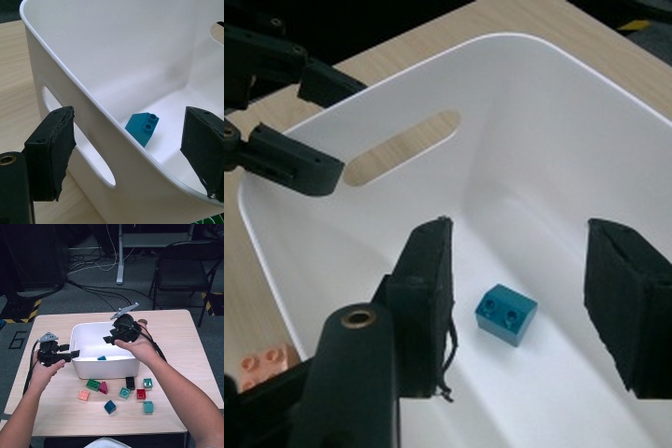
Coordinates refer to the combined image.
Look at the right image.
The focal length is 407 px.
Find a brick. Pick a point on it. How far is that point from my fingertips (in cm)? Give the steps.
Where the fingertips would meet: pixel (517, 247), depth ≈ 11.2 cm
Brick: pixel (506, 314), depth ≈ 26.1 cm
Ahead = object depth - fingertip depth = 26.1 - 11.2 = 14.9 cm
Right of the fingertips ≈ 0.5 cm
Down from the fingertips ≈ 5.2 cm
Straight-line distance = √(ahead² + right² + down²) = √(14.9² + 0.5² + 5.2²) = 15.8 cm
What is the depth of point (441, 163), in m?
0.28
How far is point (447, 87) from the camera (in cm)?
23.9
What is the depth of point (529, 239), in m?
0.32
